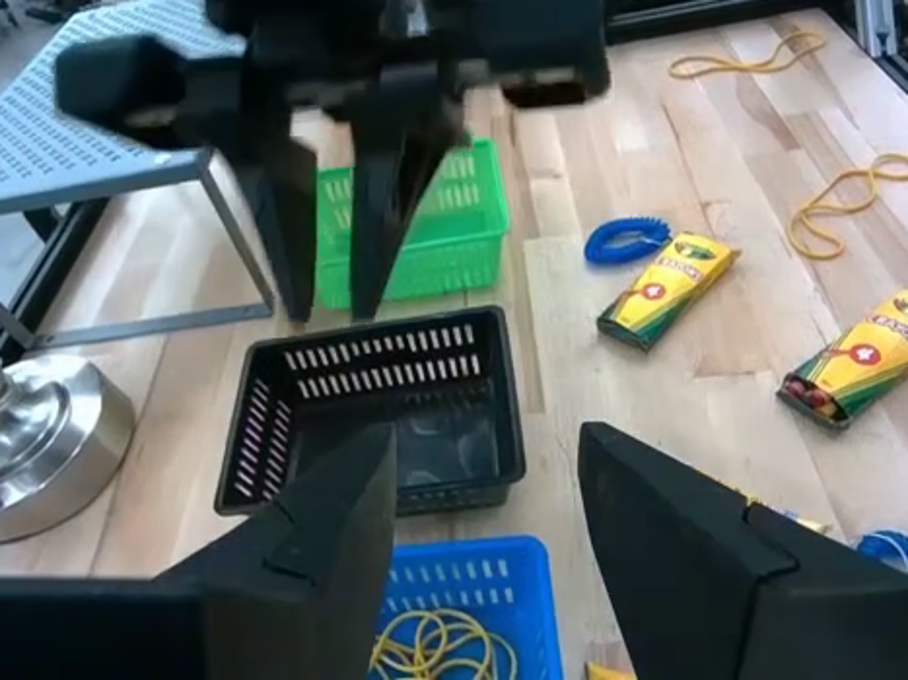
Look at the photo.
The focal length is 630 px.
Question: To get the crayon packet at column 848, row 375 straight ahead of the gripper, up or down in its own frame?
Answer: Down

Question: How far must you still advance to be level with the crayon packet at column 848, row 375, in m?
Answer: About 0.205 meters

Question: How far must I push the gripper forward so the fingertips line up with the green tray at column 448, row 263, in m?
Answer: About 0.317 meters

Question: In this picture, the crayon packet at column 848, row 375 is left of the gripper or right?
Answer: Right

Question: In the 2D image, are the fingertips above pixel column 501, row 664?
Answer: Yes

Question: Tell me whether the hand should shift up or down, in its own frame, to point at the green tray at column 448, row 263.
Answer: Down

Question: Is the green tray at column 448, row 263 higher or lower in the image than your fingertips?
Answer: Higher

